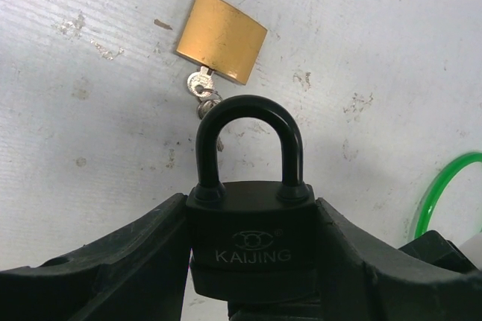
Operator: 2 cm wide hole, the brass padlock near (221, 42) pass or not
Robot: no
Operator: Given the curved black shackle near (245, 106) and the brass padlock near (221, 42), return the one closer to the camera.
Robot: The curved black shackle is closer to the camera.
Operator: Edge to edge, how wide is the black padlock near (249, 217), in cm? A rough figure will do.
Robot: Just about 5 cm.
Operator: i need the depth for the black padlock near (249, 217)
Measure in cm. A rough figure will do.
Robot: Somewhere near 12 cm.
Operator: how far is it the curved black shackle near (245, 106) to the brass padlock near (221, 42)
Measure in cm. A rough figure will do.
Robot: Straight line: 13 cm.
